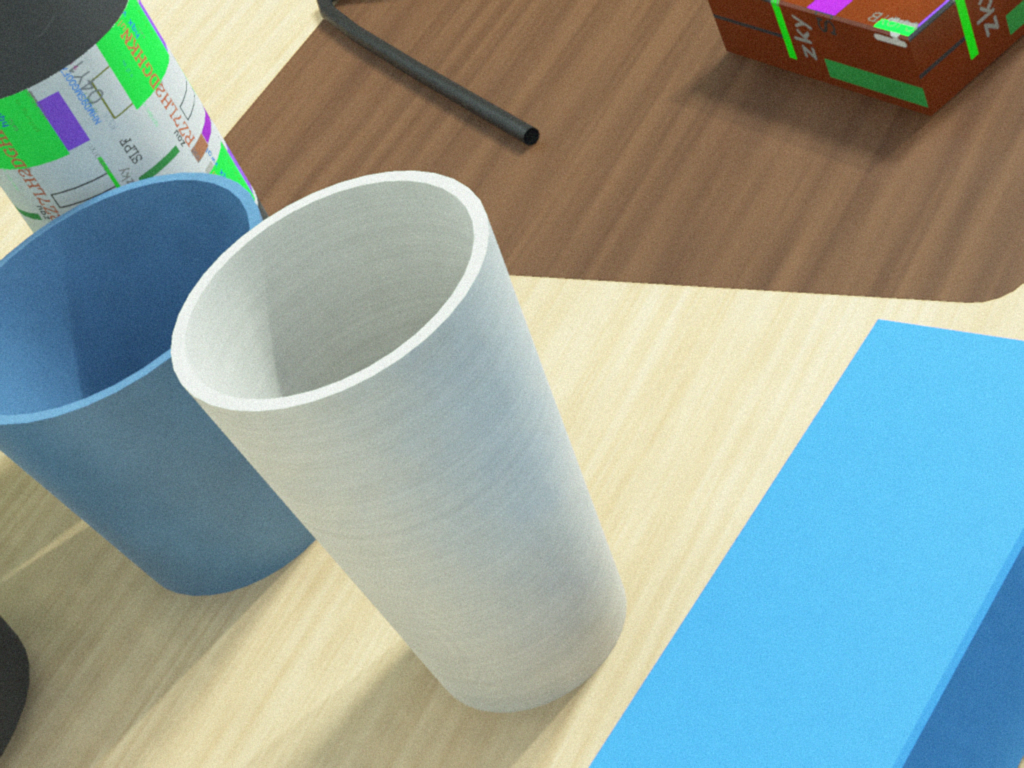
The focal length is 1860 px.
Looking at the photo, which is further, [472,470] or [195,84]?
[195,84]

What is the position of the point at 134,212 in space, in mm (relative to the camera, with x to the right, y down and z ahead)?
(-101, -46, 496)

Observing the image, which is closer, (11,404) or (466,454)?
(466,454)

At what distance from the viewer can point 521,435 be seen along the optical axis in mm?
374

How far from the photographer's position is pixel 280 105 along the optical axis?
66.7 centimetres

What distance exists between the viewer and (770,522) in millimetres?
372

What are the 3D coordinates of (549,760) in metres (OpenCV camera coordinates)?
(0.008, 0.082, 0.406)

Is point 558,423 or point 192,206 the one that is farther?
point 192,206

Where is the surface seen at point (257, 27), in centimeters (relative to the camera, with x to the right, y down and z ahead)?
(-9.9, -13.8, 72.1)

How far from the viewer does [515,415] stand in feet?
1.22

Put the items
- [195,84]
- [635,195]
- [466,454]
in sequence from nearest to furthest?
[466,454], [635,195], [195,84]

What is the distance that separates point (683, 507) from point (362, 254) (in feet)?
0.34

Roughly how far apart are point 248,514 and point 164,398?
0.05 metres

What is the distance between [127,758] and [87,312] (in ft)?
0.40

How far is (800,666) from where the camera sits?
0.34 metres

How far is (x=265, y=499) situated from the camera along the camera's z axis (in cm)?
46.9

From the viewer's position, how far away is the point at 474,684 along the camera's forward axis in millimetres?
414

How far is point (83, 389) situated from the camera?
1.660 feet

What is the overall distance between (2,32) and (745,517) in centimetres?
22.2

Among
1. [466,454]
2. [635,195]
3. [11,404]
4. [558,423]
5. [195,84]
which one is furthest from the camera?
[195,84]

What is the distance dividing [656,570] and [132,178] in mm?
181

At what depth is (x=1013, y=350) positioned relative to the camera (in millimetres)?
381

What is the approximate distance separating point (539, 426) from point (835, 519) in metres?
0.06
